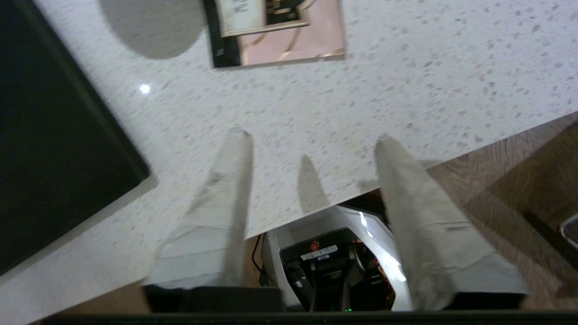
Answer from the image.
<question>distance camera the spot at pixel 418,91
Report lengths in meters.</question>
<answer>I'd estimate 0.170 meters.</answer>
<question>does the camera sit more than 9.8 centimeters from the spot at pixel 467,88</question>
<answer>Yes.</answer>
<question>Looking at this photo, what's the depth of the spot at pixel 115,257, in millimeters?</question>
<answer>About 278 millimeters from the camera.</answer>
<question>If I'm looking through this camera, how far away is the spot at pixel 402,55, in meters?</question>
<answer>I'd say 0.166 meters.</answer>
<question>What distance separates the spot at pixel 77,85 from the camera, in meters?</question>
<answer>Close to 0.226 meters.</answer>
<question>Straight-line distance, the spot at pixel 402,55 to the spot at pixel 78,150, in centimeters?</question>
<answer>25.9 centimeters or so.</answer>
